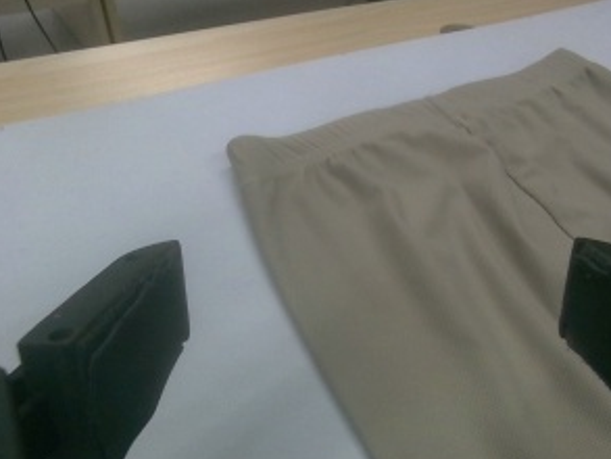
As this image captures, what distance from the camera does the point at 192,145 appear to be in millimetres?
234

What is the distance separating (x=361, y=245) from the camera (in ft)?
0.652

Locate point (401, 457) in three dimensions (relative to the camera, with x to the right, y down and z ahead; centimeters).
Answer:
(3.1, 7.3, 14.1)

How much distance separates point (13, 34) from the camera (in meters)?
1.449

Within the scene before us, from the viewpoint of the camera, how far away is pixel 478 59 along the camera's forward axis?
0.326 m

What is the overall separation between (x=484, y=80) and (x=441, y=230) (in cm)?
15.5

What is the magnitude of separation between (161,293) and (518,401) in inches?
5.27

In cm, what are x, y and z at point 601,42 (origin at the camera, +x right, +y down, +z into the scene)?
(25.1, -15.8, 36.9)

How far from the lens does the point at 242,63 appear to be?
331 millimetres

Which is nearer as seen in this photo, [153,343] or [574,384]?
[153,343]

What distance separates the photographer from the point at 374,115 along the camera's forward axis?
0.859 ft

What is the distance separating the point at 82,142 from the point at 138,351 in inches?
7.29

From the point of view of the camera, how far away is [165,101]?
257 mm

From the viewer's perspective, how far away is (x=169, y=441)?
0.140 meters

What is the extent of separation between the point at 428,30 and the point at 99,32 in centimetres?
118.9

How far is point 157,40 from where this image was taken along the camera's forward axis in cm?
34.1

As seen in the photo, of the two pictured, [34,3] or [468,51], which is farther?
[34,3]

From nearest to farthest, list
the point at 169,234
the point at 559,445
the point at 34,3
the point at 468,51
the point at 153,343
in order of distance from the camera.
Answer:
the point at 153,343, the point at 559,445, the point at 169,234, the point at 468,51, the point at 34,3

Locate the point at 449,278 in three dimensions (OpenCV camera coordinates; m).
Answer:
(0.061, 0.021, 0.189)

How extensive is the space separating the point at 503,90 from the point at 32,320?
0.964ft

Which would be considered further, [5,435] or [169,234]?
[169,234]

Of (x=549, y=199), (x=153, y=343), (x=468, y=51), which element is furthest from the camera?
(x=468, y=51)

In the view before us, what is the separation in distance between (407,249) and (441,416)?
2.87 inches
